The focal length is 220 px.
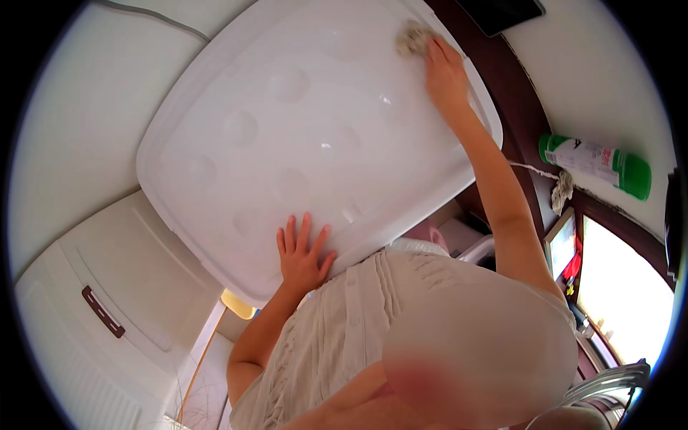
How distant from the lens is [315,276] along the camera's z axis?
17.48 inches

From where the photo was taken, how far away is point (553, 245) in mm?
453

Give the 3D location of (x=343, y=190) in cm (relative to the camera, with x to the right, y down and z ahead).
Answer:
(-0.6, -6.3, 41.6)

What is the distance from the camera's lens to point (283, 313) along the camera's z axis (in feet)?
1.373

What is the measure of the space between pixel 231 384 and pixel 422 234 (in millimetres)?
603

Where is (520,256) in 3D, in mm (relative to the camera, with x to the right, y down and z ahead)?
(245, 47, 235)

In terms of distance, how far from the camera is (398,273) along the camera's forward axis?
0.327 m

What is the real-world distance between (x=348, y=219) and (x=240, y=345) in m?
0.331

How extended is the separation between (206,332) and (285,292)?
118.8cm

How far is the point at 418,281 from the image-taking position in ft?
0.978

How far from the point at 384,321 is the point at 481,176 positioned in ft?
0.913

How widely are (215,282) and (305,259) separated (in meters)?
0.321

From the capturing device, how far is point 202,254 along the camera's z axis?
1.514 ft

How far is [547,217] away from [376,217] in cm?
53.1

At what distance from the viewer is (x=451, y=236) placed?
122.2cm

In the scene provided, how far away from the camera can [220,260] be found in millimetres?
468

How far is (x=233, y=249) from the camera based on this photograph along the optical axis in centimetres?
45.4

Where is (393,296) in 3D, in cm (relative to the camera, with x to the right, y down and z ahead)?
(6.6, 10.3, 29.5)
